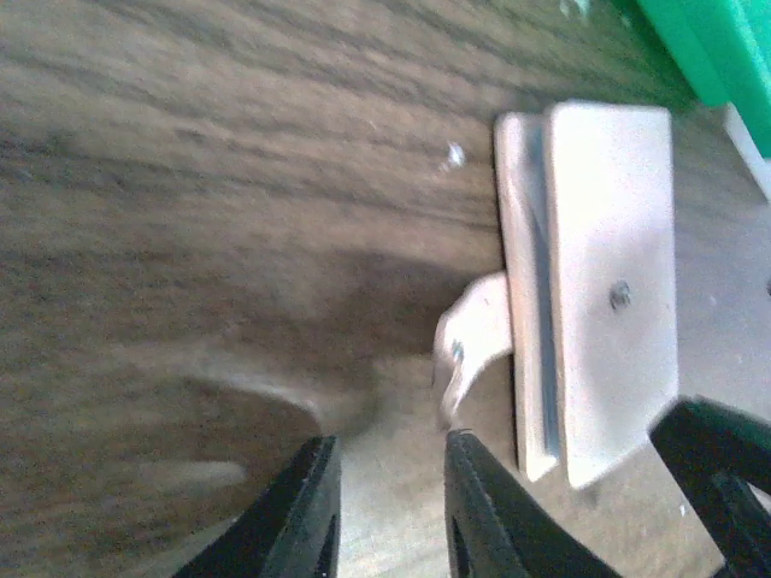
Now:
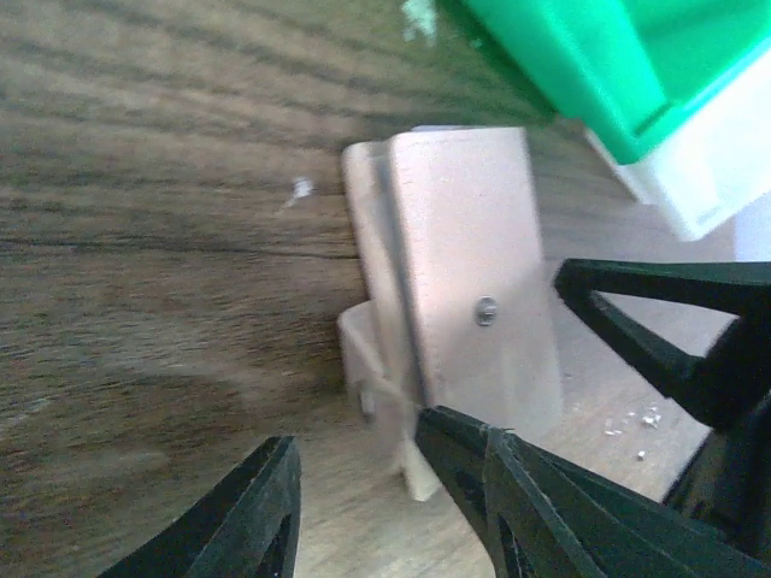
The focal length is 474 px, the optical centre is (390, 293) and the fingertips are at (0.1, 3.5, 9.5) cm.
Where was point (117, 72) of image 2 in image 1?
[318, 31]
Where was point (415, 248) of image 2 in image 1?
[561, 222]
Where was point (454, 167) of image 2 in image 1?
[605, 146]
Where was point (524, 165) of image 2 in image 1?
[667, 151]
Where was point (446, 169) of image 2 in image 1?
[597, 146]
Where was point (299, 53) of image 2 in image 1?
[465, 21]
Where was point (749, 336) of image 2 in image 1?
out of view
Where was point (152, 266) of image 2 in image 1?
[326, 215]
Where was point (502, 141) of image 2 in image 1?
[650, 124]
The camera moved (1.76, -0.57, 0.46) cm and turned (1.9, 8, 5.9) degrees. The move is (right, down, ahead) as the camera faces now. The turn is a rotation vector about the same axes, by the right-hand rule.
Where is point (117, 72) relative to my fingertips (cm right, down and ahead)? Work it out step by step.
In image 1: (318, 31)
Lens distortion: small
Without the rotation = (318, 31) rotated by (-1.9, -8, -5.9) degrees = (224, 55)
Shift in x = 224 - 117 = 107 px
Pixels from centre = 224 - 390 = -166 px
Depth = (focal length * move right - pixels from centre * move ahead) / shift = (474 * 1.76 - (-166) * 0.46) / 107 = (834.24 - (-76.36)) / 107 = 910.6 / 107 = 8.5 cm
Right of the camera = (x - centre x) * depth / focal length = (117 - 390) * 8.5 / 474 = -4.9 cm
Down from the camera = (y - centre y) * depth / focal length = (72 - 293) * 8.5 / 474 = -4.0 cm
Offset = (right, down, depth) - fingertips = (-4.9, -4.0, 8.5) - (0.1, 3.5, 9.5) = (-5.0, -7.5, -1.0) cm
Between the fingers? no
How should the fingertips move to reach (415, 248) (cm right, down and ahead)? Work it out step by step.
In image 1: (561, 222)
Lens distortion: small
Without the rotation = (561, 222) rotated by (-1.9, -8, -5.9) degrees = (482, 227)
Shift in x = 482 - 415 = 67 px
Pixels from centre = 482 - 390 = 92 px
Depth = (focal length * move right - pixels from centre * move ahead) / shift = (474 * 1.76 - 92 * 0.46) / 67 = (834.24 - 42.32) / 67 = 791.92 / 67 = 11.8 cm
Right of the camera = (x - centre x) * depth / focal length = (415 - 390) * 11.8 / 474 = 0.6 cm
Down from the camera = (y - centre y) * depth / focal length = (248 - 293) * 11.8 / 474 = -1.1 cm
Offset = (right, down, depth) - fingertips = (0.6, -1.1, 11.8) - (0.1, 3.5, 9.5) = (0.5, -4.6, 2.3) cm
Between the fingers? no
